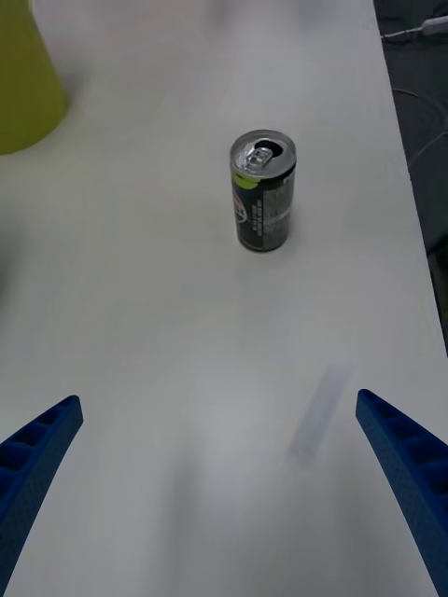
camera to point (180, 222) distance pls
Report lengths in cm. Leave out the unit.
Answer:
39
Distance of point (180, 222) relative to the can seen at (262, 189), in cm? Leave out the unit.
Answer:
13
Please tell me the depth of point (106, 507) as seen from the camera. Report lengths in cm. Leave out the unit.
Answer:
27
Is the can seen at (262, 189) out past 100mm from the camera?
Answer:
Yep
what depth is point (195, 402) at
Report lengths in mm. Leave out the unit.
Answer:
303
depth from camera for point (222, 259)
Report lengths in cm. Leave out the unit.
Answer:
36
